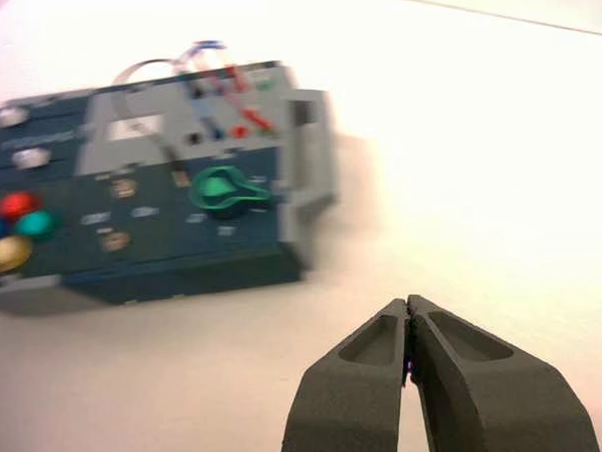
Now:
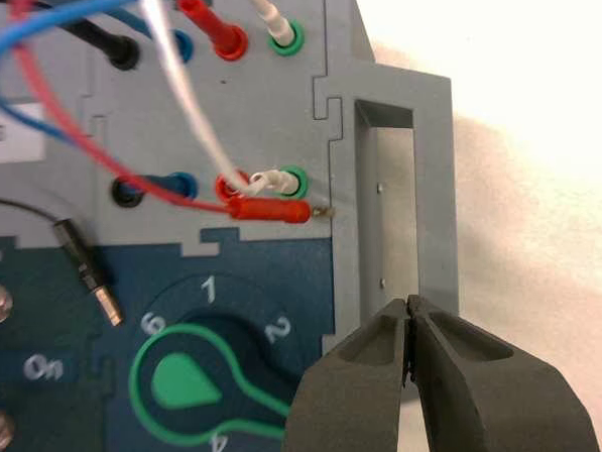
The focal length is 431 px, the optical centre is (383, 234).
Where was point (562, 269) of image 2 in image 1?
[404, 194]
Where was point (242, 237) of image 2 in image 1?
[242, 150]
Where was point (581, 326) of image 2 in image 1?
[417, 218]
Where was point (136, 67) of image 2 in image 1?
[201, 98]
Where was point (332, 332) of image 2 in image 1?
[280, 178]
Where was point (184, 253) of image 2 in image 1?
[216, 158]
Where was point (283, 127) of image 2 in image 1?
[262, 111]
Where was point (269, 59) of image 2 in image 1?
[256, 91]
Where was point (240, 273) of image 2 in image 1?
[241, 162]
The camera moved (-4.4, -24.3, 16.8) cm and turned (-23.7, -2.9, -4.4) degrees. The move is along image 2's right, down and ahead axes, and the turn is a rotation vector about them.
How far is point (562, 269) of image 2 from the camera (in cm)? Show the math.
Match in image 1: (404, 194)
Lens distortion: small
Corrected for the turn = (404, 194) rotated by (23.7, 2.9, 4.4) degrees = (442, -2)
Disparity in y = -2 - 269 = -271 px
Pixels from centre = -2 - 234 = -236 px
Depth = (focal length · move down - pixels from centre · move ahead) / disparity = (431 · (-24.3) - (-236) · 16.8) / (-271) = (-10473.3 - (-3964.8)) / (-271) = -6508.5 / (-271) = 24.0 cm
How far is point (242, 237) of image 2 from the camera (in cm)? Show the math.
Match in image 1: (242, 150)
Lens distortion: small
Corrected for the turn = (242, 150) rotated by (23.7, 2.9, 4.4) degrees = (257, -74)
Disparity in y = -74 - 237 = -311 px
Pixels from centre = -74 - 234 = -308 px
Depth = (focal length · move down - pixels from centre · move ahead) / disparity = (431 · (-24.3) - (-308) · 16.8) / (-311) = (-10473.3 - (-5174.4)) / (-311) = -5298.9 / (-311) = 17.0 cm
